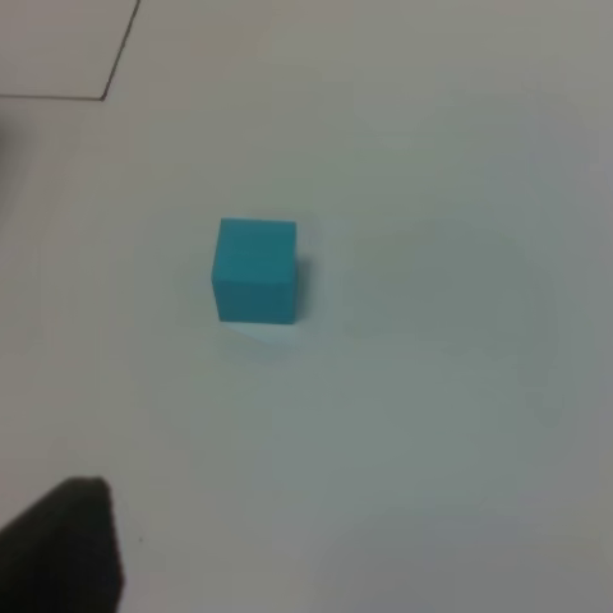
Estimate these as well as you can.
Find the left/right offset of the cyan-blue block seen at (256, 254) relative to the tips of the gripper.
That's 4.5 cm left.

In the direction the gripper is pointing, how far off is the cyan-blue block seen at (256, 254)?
Roughly 28.0 cm ahead of the tips.

